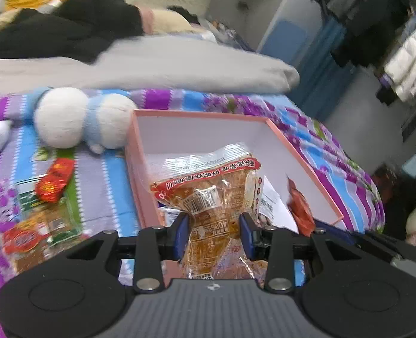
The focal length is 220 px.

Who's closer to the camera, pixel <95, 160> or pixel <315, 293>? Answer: pixel <315, 293>
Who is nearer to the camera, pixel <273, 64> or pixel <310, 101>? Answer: pixel <273, 64>
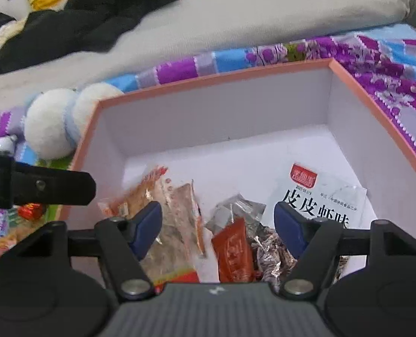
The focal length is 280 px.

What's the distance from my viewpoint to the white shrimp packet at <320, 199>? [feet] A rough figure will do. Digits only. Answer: 1
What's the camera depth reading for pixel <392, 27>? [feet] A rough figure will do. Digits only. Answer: 2
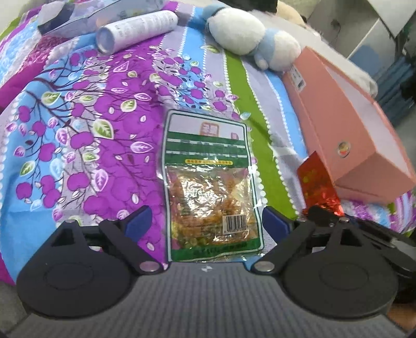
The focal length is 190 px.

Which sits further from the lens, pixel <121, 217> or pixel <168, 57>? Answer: pixel <168, 57>
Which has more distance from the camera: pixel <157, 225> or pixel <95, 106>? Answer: pixel <95, 106>
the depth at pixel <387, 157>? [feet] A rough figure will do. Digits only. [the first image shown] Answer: 6
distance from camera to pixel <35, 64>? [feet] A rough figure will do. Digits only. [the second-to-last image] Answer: 2
